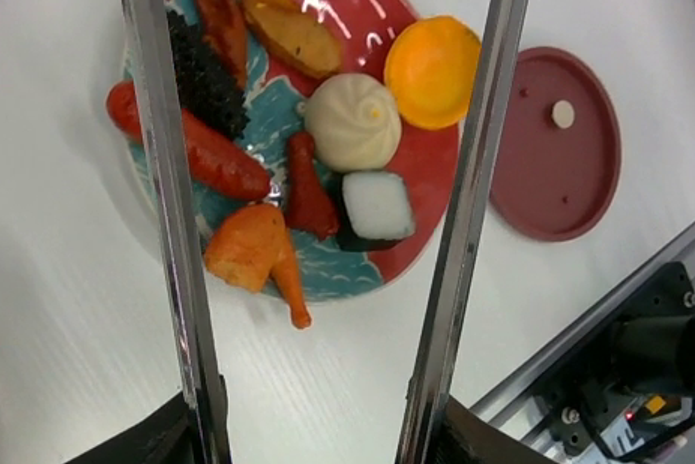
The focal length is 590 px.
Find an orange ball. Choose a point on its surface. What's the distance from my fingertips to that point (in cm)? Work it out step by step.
Where the fingertips would meet: pixel (313, 389), depth ≈ 14.9 cm
Orange ball: pixel (433, 72), depth ≈ 35.2 cm
Forward = object depth - fingertip depth = 35.2 - 14.9 = 20.3 cm
Right of the fingertips ≈ 7.4 cm
Down from the fingertips ≈ -16.4 cm
Straight-line distance = sqrt(forward^2 + right^2 + down^2) = sqrt(20.3^2 + 7.4^2 + (-16.4)^2) = 27.1 cm
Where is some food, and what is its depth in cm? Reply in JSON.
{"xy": [305, 192], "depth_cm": 33.4}
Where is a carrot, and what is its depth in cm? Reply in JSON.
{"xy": [257, 245], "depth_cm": 30.6}
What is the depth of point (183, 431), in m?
0.107
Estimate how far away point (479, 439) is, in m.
0.100
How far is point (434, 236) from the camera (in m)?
0.403
